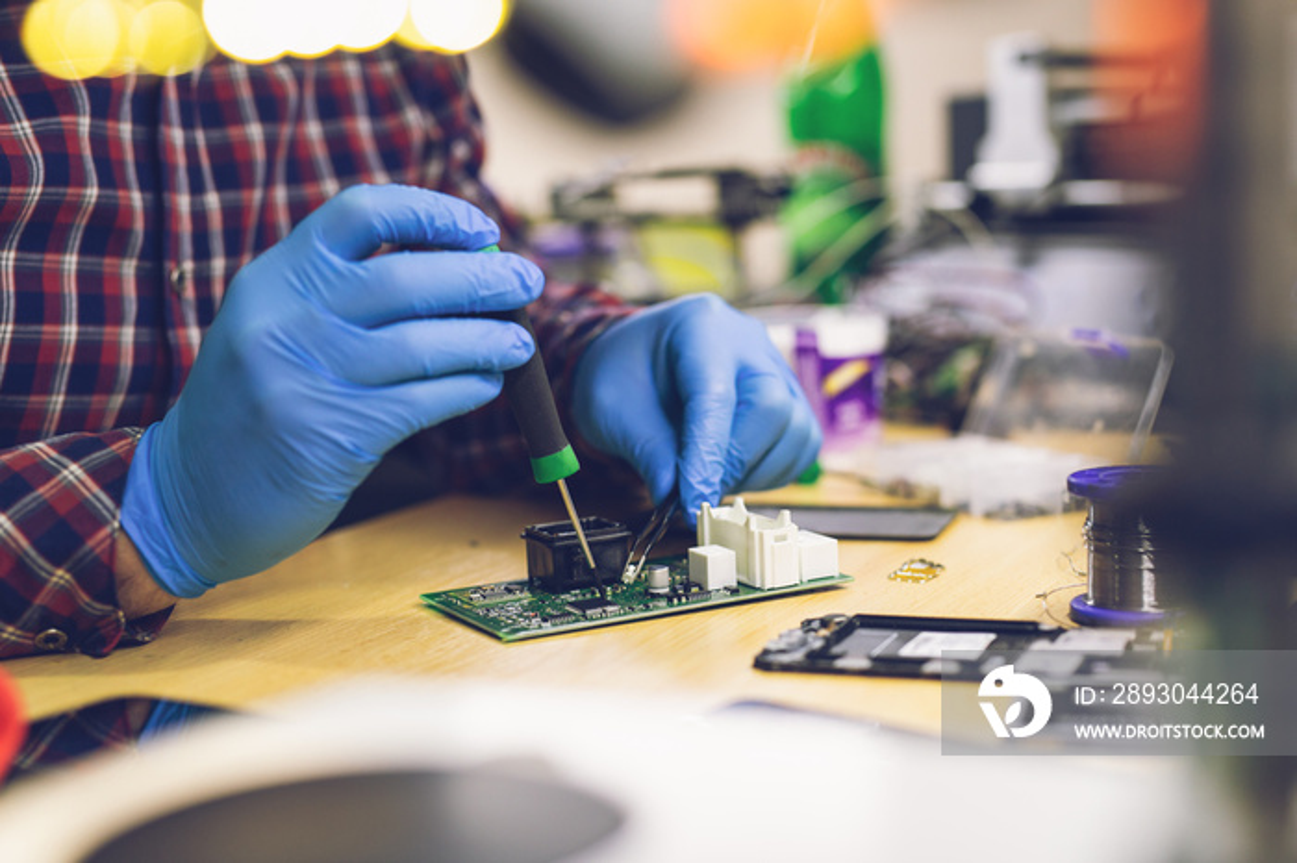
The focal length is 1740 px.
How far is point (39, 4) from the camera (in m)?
0.80
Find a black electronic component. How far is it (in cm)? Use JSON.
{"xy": [955, 649], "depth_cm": 56.1}
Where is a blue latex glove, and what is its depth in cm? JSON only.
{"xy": [323, 378], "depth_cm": 63.5}
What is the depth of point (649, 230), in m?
1.26
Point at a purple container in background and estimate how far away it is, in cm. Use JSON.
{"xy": [843, 375], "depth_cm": 91.0}
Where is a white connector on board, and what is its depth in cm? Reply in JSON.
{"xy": [766, 547], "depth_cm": 63.5}
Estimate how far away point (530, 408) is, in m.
0.64
